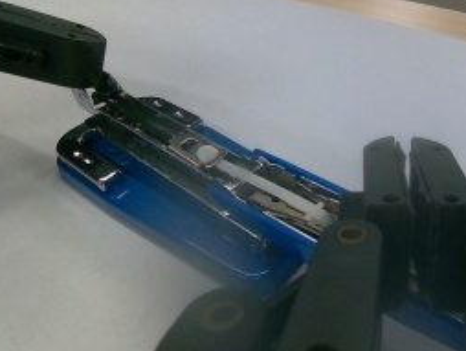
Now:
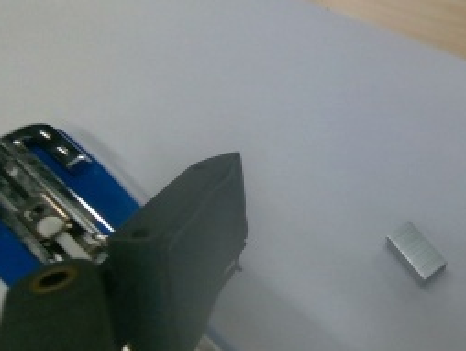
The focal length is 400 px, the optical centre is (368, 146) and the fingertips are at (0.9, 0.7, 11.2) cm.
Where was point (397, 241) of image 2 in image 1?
out of view
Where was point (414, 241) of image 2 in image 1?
out of view
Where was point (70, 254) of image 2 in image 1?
[232, 175]
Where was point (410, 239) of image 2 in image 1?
out of view
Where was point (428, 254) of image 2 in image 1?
out of view
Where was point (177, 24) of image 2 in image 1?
[252, 33]
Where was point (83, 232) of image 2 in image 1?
[239, 159]
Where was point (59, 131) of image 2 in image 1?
[170, 102]
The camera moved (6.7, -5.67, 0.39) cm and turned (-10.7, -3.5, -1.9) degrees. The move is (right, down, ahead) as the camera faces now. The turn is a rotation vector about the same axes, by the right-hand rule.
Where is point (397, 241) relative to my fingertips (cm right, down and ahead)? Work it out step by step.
Same point in image 1: out of view, so can't triangulate
Depth by eye ≈ 16.6 cm
Right of the camera = (x - centre x) × depth / focal length = (397 - 368) × 16.6 / 400 = 1.2 cm
Down from the camera = (y - centre y) × depth / focal length = (241 - 146) × 16.6 / 400 = 3.9 cm
Offset = (right, down, depth) - fingertips = (1.2, 3.9, 16.6) - (0.9, 0.7, 11.2) = (0.3, 3.2, 5.4) cm
Is that point where the fingertips would close? no
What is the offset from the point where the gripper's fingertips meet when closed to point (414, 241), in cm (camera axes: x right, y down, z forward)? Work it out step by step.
Same point in image 1: out of view, so can't triangulate
Depth by eye ≈ 16.5 cm
Right of the camera = (x - centre x) × depth / focal length = (414 - 368) × 16.5 / 400 = 1.9 cm
Down from the camera = (y - centre y) × depth / focal length = (241 - 146) × 16.5 / 400 = 3.9 cm
Offset = (right, down, depth) - fingertips = (1.9, 3.9, 16.5) - (0.9, 0.7, 11.2) = (1.0, 3.2, 5.3) cm
Is that point where the fingertips would close? no
